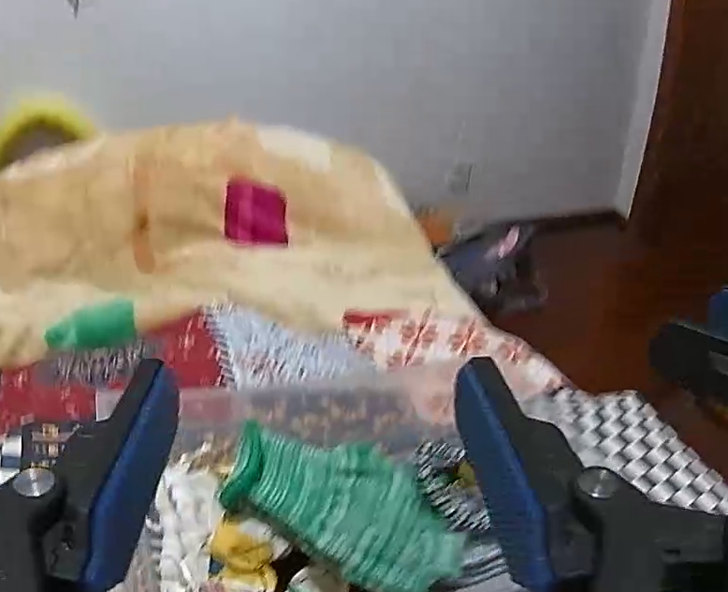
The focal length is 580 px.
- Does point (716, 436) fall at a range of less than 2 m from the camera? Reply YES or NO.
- YES
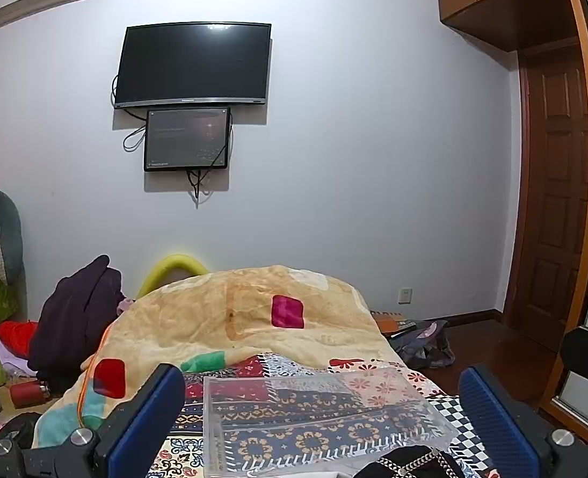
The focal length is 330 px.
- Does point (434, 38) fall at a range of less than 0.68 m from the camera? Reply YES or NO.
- NO
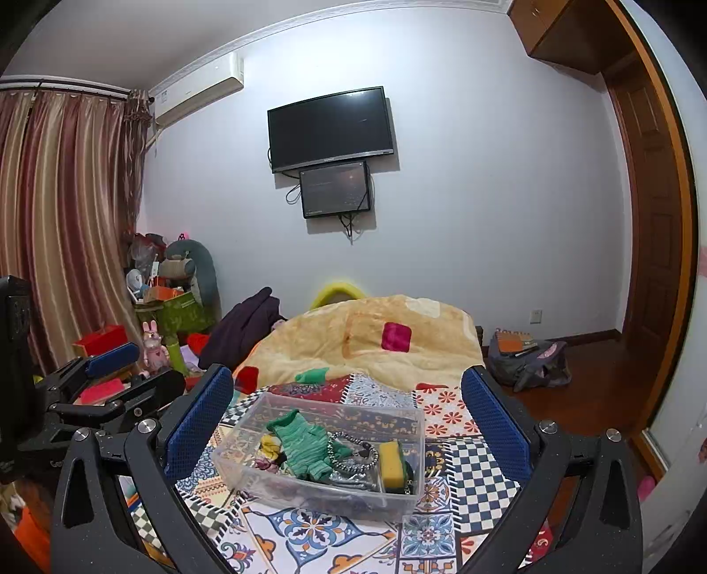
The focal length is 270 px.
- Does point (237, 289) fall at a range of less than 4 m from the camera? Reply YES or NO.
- YES
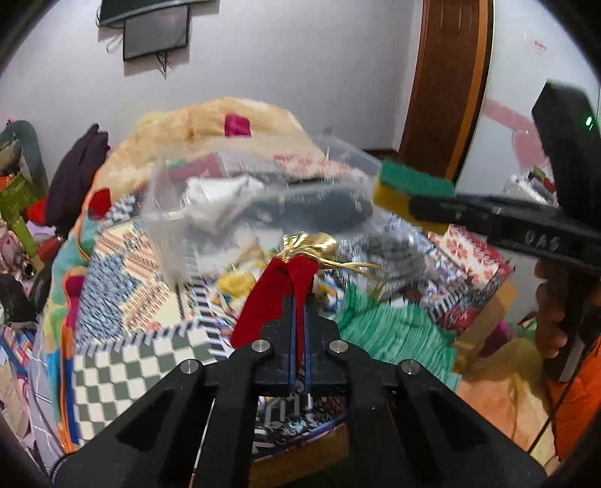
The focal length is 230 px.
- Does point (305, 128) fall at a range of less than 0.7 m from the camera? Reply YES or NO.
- NO
